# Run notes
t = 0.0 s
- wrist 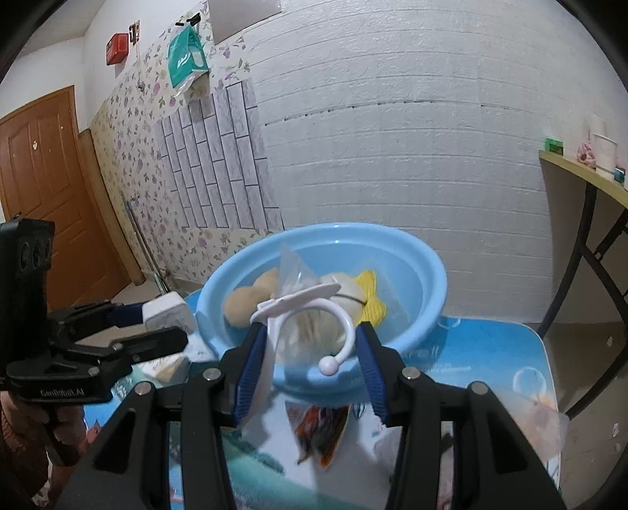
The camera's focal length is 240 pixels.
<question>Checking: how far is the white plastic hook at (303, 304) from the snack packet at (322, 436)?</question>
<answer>115mm</answer>
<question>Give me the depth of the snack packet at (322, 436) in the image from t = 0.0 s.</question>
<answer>153mm</answer>
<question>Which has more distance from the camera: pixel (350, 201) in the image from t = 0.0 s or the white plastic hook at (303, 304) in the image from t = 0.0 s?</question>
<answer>Pixel (350, 201) in the image from t = 0.0 s</answer>
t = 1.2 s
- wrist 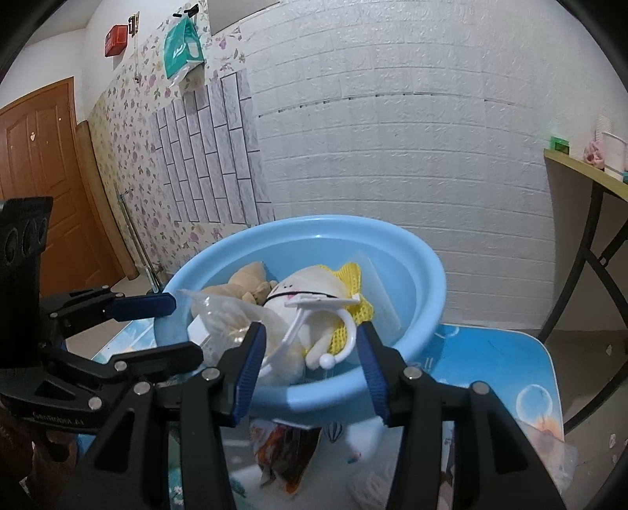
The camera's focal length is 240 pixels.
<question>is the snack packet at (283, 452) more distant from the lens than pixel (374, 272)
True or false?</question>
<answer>False</answer>
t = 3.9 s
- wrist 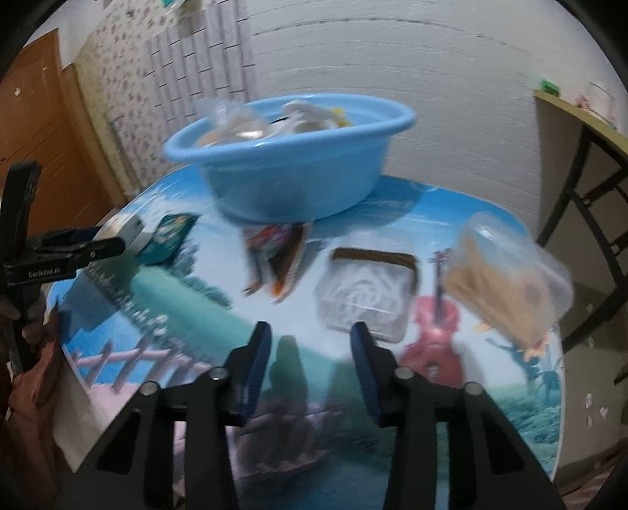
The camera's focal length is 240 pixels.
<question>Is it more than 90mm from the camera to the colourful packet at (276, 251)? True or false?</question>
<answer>True</answer>
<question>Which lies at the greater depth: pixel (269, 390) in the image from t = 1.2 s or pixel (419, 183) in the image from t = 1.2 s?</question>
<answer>Pixel (419, 183) in the image from t = 1.2 s</answer>
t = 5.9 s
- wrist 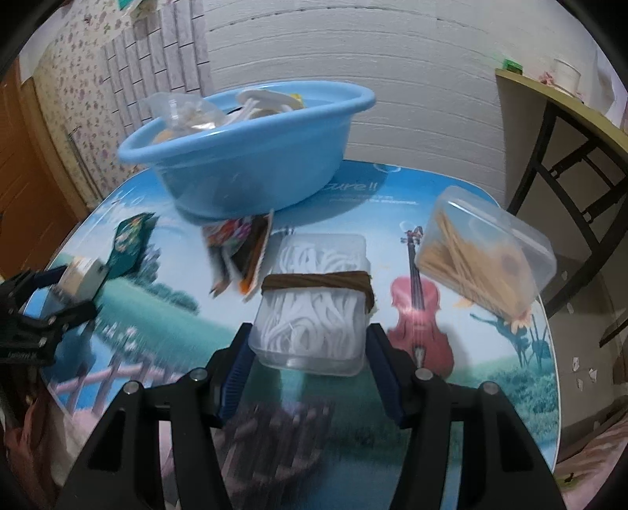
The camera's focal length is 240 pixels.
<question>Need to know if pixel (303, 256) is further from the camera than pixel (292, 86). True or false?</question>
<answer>False</answer>
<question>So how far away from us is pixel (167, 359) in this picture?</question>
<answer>124mm</answer>
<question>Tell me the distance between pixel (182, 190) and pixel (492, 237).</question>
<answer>220mm</answer>
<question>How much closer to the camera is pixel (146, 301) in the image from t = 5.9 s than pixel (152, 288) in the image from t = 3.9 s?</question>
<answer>30mm</answer>
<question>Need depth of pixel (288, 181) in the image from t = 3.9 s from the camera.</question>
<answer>168mm</answer>
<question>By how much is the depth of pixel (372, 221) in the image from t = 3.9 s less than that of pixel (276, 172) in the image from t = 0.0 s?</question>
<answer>568mm</answer>
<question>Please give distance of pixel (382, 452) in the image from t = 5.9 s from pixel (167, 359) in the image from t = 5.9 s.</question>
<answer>135mm</answer>
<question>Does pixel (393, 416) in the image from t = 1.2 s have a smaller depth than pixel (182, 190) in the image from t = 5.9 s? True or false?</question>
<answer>True</answer>
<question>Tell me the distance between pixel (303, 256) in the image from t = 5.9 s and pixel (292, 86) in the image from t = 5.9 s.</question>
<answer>263mm</answer>
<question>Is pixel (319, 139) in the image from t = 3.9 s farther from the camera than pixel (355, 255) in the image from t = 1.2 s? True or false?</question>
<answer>False</answer>
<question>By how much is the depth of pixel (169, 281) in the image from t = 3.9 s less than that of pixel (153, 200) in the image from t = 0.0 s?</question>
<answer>967mm</answer>
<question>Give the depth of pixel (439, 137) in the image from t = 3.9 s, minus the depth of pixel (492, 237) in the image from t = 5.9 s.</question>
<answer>472mm</answer>
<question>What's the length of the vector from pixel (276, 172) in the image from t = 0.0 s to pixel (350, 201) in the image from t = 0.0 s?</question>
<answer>276mm</answer>
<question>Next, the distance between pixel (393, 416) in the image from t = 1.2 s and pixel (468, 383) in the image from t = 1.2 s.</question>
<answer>172mm</answer>
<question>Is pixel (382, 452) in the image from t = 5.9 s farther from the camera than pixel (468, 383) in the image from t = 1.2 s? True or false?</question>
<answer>False</answer>
